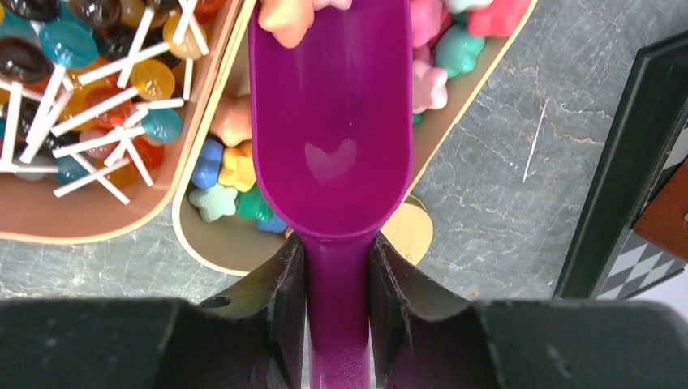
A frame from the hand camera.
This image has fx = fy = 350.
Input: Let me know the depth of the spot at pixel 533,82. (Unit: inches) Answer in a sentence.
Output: The distance from the camera to the spot at pixel 533,82 is 8.6 inches.
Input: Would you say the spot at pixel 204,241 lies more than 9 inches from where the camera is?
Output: No
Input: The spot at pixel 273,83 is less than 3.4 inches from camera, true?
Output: No
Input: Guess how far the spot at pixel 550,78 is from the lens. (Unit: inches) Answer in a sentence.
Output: From the lens, the spot at pixel 550,78 is about 8.7 inches away.
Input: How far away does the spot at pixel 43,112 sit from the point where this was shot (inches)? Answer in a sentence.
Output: From the lens, the spot at pixel 43,112 is about 4.5 inches away.
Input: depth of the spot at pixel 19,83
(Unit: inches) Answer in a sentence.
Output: Seen from the camera, the spot at pixel 19,83 lies at a depth of 4.4 inches.
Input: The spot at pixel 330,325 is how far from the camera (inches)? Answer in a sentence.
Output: From the lens, the spot at pixel 330,325 is about 4.9 inches away.
